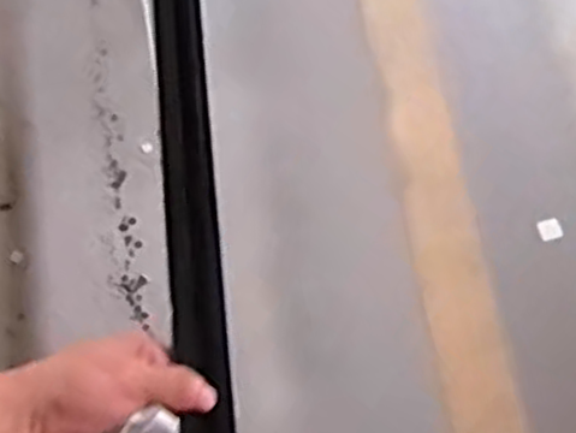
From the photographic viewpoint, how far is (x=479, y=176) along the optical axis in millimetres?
794

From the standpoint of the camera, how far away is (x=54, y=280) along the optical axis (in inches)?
65.11

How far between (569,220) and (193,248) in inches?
13.48

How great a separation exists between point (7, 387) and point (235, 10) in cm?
51.1

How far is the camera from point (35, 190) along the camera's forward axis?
1735mm

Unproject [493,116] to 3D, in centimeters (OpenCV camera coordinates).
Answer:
(18.4, -8.9, 81.2)

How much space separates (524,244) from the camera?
2.498 ft

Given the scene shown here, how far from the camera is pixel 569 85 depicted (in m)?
0.814

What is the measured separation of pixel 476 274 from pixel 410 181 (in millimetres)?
107

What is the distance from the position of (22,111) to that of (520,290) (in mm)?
1329

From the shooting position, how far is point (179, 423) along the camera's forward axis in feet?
1.794

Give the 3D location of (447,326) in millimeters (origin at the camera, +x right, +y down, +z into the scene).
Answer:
(135, 93, 746)

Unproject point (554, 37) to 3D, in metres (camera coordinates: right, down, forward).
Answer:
(0.245, -0.162, 0.836)

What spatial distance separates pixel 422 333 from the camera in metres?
0.750

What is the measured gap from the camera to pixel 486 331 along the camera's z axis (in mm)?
740

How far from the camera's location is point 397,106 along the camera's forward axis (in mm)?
837

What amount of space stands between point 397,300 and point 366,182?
0.116m
